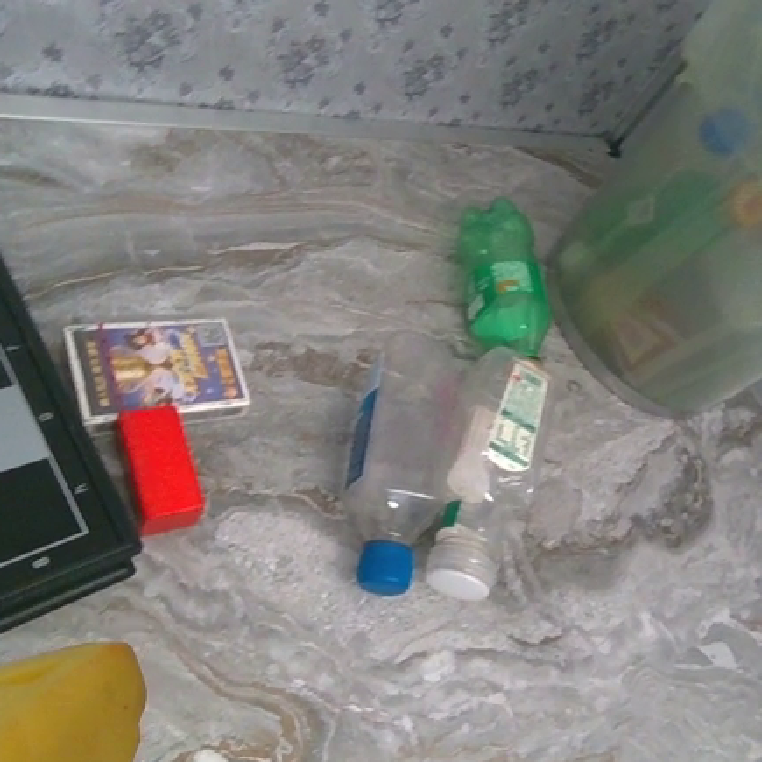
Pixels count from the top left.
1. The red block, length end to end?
6.4 centimetres
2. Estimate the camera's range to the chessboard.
29.5 centimetres
